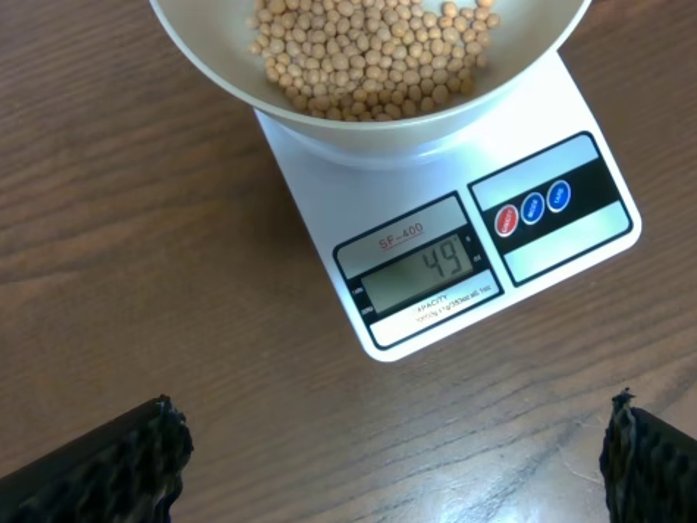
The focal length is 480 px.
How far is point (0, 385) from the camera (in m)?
0.247
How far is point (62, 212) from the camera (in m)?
0.258
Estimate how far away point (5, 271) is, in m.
0.254
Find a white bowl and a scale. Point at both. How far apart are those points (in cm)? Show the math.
White bowl: pixel (204, 22), depth: about 19.1 cm
Scale: pixel (458, 222), depth: about 23.3 cm
Difference across the image: about 13.3 cm
Depth difference = 23.3 - 19.1 = 4.2 cm
Total distance = sqrt(difference across the image^2 + depth difference^2) = sqrt(13.3^2 + 4.2^2) = 13.9 cm
